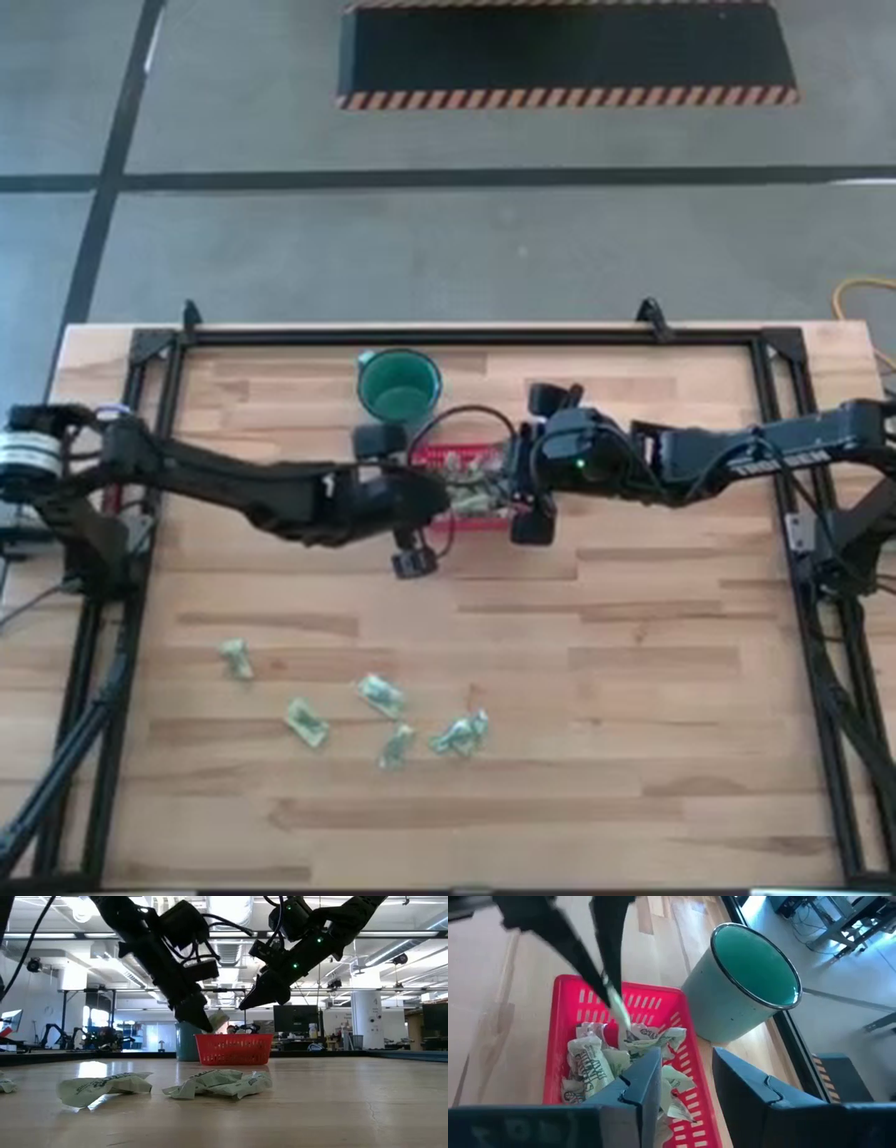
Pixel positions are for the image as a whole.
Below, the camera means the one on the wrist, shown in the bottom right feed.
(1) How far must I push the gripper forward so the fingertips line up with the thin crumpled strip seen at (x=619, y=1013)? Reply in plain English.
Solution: The approach-axis offset between the TCP and the thin crumpled strip seen at (x=619, y=1013) is 6.1 cm.
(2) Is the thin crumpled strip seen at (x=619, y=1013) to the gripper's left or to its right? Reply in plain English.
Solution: With the gripper as reference, the thin crumpled strip seen at (x=619, y=1013) sits to the left.
